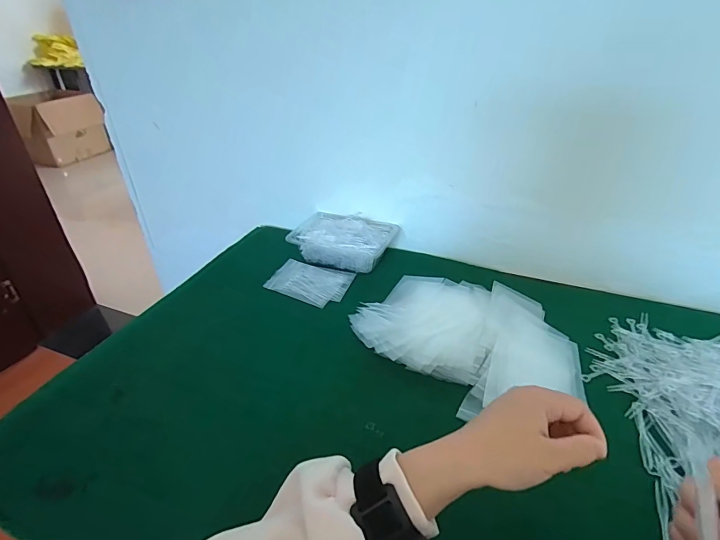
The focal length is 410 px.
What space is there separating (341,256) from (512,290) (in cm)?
28.7

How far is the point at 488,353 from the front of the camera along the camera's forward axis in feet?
1.711

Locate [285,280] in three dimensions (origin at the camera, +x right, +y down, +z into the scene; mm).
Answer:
(-125, 18, 695)

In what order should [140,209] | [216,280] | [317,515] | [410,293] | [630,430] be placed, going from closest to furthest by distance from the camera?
1. [317,515]
2. [630,430]
3. [410,293]
4. [216,280]
5. [140,209]

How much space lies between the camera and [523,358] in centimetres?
51.5

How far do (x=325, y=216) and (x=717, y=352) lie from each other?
0.625 meters

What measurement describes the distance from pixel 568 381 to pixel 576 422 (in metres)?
0.206

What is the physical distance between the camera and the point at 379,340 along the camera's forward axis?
21.81 inches

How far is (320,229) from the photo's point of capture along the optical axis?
0.745 meters

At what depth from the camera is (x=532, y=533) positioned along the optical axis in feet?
1.440

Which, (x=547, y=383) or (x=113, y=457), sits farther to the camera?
(x=113, y=457)

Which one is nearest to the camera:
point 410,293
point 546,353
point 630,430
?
point 630,430

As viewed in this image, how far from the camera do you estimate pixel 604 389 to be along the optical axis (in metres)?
0.506

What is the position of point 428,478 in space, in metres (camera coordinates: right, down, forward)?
(0.048, 0.148, 0.293)

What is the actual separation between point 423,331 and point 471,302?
0.091m

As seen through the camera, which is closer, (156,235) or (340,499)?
(340,499)

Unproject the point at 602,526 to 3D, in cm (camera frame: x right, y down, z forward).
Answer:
(23.6, 25.0, 40.2)

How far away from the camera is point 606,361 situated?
537 millimetres

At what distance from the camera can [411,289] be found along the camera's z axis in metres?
0.639

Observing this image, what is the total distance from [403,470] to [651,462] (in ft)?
0.996

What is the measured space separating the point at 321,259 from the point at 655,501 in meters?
0.545

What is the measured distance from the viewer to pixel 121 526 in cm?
56.1

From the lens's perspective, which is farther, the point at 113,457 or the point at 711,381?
the point at 113,457
